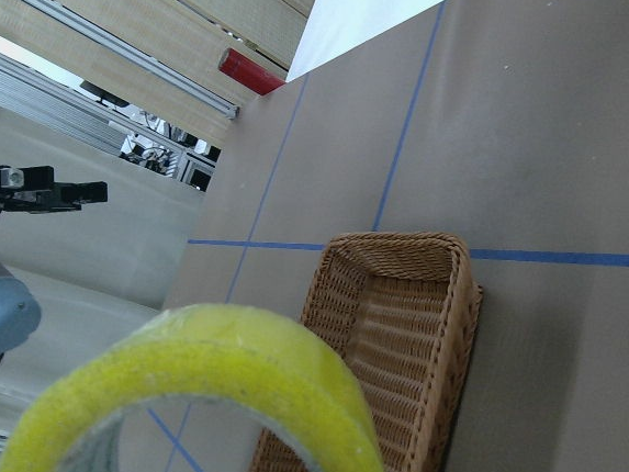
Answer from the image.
Prompt: which is nearer, the basket at (401, 345) or the tape at (215, 386)
Response: The tape.

Prompt: What depth does the camera see the point at (456, 399) at? Roughly is fine.
Response: 498 millimeters.

Prompt: How far back from the lens is the point at (399, 291)? Roughly is fine.
Response: 632 millimeters.

Prompt: Which of the point at (229, 134) and the point at (587, 158) is at the greater distance from the camera?
Response: The point at (229, 134).

Prompt: Between the point at (332, 414) and the point at (226, 188), what's closest to the camera?
Response: The point at (332, 414).

Prompt: What's the depth of the point at (571, 148) in this frame? Roughly is fine.
Response: 506 millimeters.

